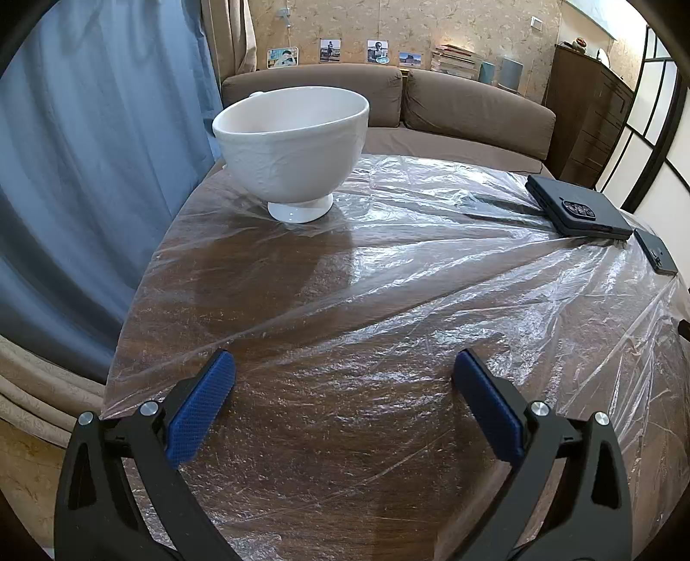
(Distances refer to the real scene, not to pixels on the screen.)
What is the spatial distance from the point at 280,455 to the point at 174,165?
1.068 m

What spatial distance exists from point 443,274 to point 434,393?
63mm

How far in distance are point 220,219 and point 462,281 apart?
15.2 centimetres

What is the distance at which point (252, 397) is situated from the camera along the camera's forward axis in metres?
0.097

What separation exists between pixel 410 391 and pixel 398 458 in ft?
0.093

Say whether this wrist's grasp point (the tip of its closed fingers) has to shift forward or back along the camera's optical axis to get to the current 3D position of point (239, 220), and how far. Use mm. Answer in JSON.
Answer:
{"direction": "forward", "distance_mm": 27}

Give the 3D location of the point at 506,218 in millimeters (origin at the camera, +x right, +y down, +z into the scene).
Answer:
(119, -47, 162)

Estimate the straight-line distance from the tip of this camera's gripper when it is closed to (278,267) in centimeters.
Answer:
5.4

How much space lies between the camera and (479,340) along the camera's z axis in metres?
0.111

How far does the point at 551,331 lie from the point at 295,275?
0.144m

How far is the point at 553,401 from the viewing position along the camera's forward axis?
0.089 m

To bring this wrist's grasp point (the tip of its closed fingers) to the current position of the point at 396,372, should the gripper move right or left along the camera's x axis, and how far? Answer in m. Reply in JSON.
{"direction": "right", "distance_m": 0.023}

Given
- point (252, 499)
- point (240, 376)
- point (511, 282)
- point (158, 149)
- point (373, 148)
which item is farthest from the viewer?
point (373, 148)

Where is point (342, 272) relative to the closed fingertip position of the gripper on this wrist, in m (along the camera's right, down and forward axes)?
(0.000, -0.040, 0.003)

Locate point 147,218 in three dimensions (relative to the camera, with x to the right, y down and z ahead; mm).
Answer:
(-643, -212, 689)

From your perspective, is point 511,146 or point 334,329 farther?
point 511,146

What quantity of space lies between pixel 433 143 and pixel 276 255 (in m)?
1.220

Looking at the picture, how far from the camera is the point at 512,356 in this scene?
105 millimetres

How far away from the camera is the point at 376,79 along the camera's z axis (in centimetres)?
96.8

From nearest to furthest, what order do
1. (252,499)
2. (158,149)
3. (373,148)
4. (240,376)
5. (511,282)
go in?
(252,499)
(240,376)
(511,282)
(158,149)
(373,148)

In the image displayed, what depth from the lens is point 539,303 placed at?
12.2cm

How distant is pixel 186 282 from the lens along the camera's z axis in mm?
130

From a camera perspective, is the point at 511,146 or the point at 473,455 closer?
the point at 473,455

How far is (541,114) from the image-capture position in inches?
35.83

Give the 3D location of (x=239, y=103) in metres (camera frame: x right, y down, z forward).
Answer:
(-0.061, -0.106, 0.122)

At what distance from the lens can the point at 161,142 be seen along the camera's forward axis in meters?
0.687

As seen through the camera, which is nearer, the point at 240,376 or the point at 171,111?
the point at 240,376
